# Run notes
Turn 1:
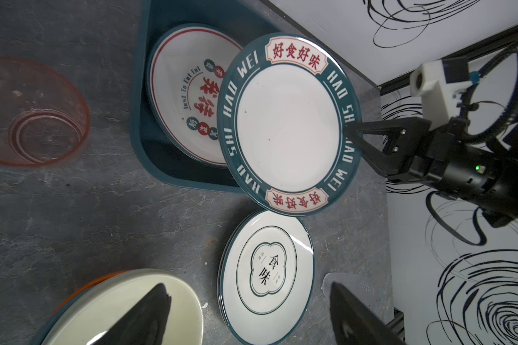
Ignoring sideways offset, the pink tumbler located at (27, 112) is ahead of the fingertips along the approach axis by 14.3 cm.
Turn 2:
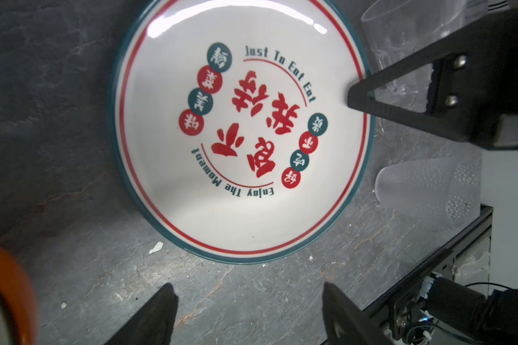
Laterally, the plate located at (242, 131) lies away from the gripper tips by 0.4 cm left.
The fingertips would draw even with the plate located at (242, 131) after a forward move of 9.8 cm.
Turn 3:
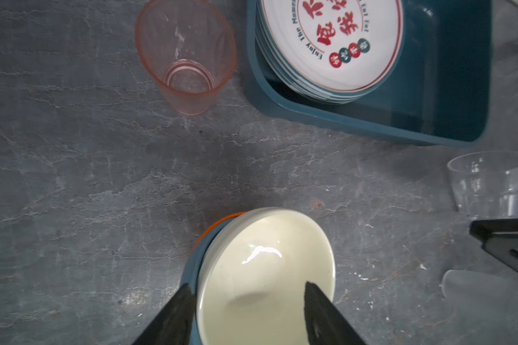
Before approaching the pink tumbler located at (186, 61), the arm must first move 6.7 cm left and 10.0 cm up.
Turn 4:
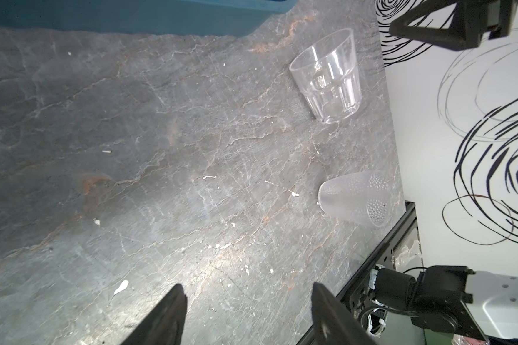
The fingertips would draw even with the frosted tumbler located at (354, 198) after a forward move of 16.0 cm.
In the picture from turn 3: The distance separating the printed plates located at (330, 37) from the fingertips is 28.4 cm.
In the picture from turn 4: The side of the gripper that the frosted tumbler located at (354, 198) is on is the right.
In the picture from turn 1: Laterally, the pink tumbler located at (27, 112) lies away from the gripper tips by 21.6 cm left.
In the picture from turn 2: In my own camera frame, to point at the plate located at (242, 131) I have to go up.
